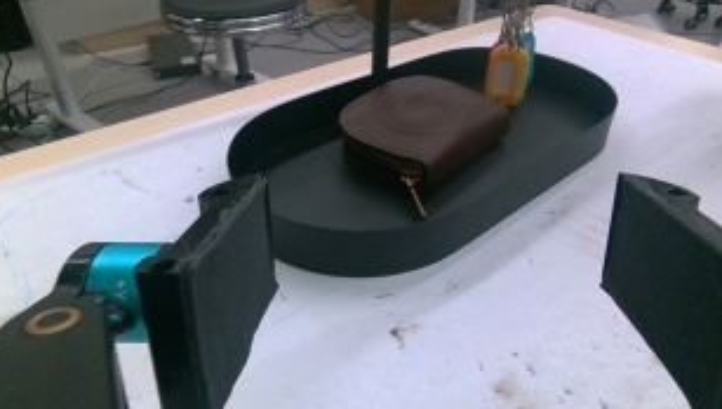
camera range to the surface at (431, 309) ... 23.5 cm
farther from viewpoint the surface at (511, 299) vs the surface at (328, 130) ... The surface at (328, 130)
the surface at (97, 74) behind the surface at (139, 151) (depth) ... 171.3 cm
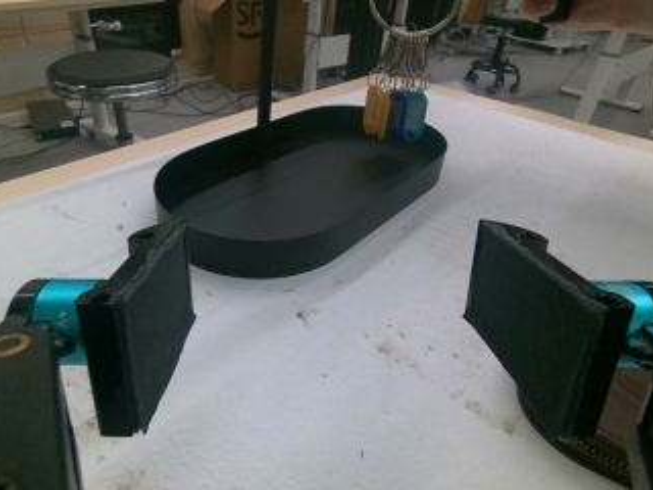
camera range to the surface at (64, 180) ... 36.0 cm
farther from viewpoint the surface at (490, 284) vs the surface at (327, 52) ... The surface at (327, 52)
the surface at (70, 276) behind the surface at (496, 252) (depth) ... 16.4 cm
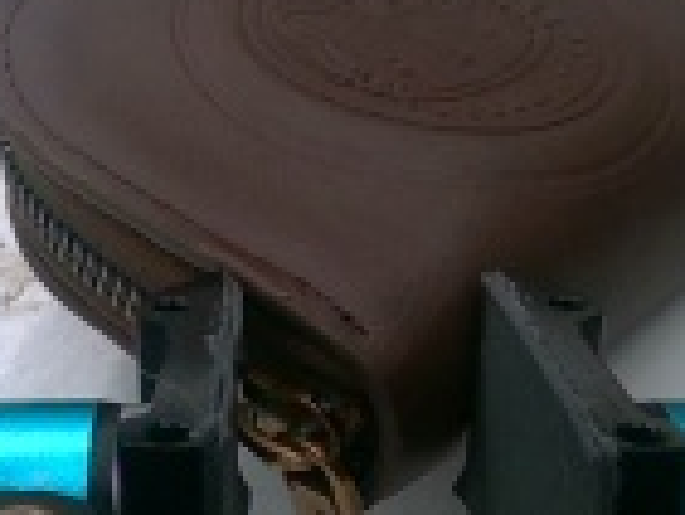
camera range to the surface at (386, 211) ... 11.2 cm
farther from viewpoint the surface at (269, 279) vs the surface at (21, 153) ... The surface at (21, 153)
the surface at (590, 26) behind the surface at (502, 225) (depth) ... 3.5 cm
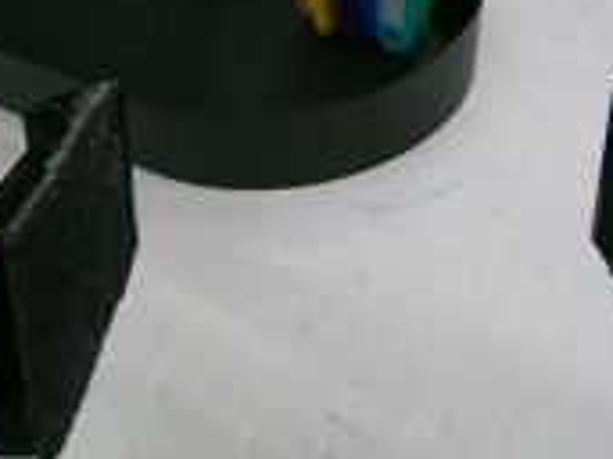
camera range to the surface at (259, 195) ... 24.3 cm
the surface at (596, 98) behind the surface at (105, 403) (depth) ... 7.3 cm
